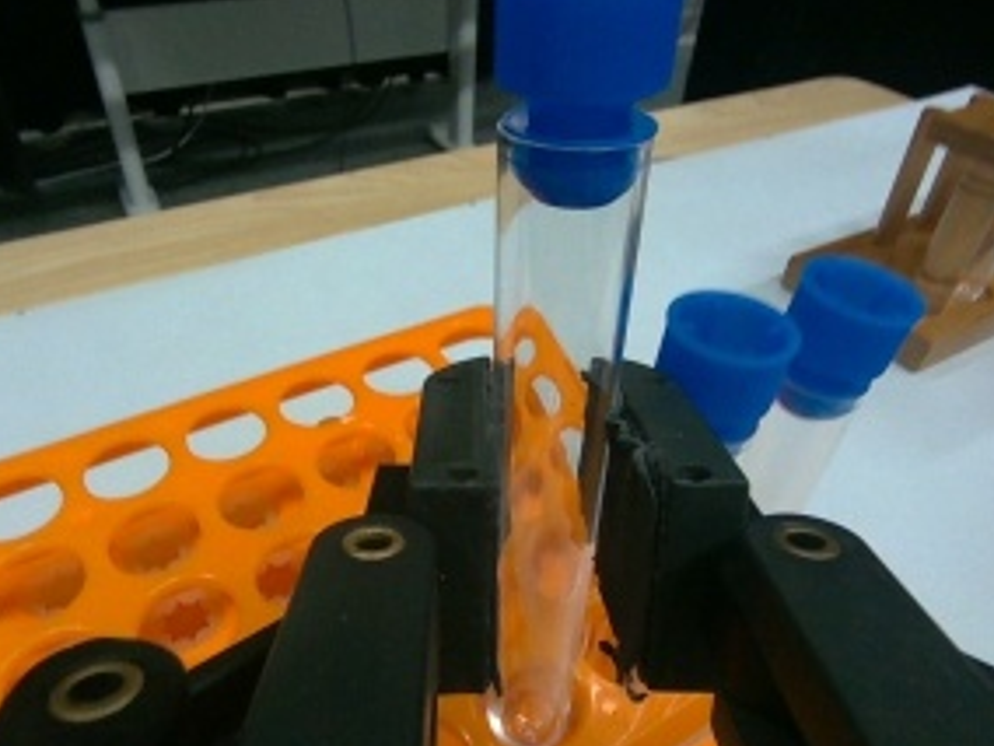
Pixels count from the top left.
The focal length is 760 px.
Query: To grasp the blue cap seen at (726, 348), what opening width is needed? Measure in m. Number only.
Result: 0.015
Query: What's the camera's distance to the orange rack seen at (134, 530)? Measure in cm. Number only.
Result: 15.5
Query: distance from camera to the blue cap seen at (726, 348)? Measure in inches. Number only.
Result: 3.4
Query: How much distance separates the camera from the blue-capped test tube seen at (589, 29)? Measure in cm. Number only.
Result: 5.4
